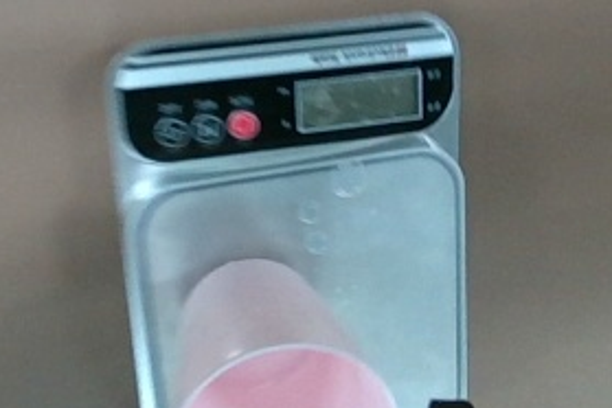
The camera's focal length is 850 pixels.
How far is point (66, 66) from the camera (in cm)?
34.3
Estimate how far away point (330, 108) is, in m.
0.34
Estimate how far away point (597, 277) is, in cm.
43.0
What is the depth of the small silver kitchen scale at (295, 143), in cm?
35.8
